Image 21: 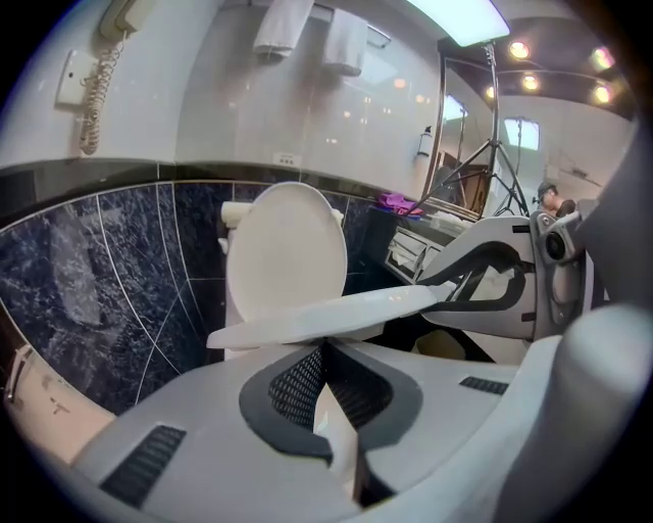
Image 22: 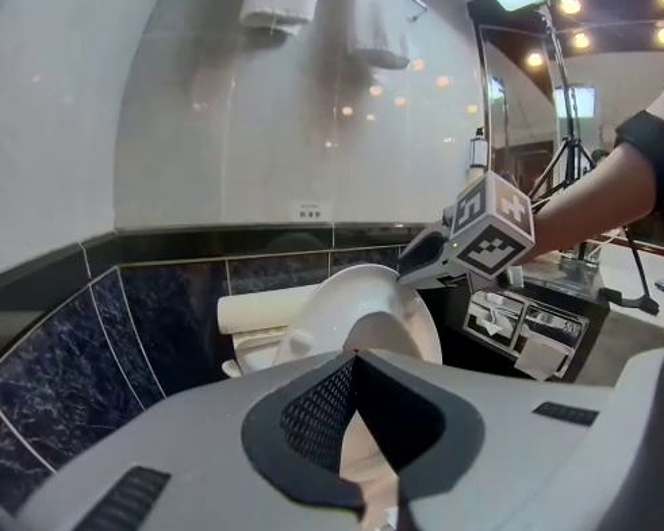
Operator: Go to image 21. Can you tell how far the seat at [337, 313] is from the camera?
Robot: 89 millimeters
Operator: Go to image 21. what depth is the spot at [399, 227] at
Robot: 551 millimeters
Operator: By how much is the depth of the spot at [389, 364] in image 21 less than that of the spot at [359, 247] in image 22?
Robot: 458 millimeters
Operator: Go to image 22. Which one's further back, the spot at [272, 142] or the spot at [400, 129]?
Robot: the spot at [400, 129]
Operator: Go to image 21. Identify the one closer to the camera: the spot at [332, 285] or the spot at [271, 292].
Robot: the spot at [271, 292]
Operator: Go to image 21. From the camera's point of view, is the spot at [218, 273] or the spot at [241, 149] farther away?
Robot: the spot at [218, 273]
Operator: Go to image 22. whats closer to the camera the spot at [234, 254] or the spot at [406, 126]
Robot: the spot at [234, 254]
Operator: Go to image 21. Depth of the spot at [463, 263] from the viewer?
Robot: 107 millimeters
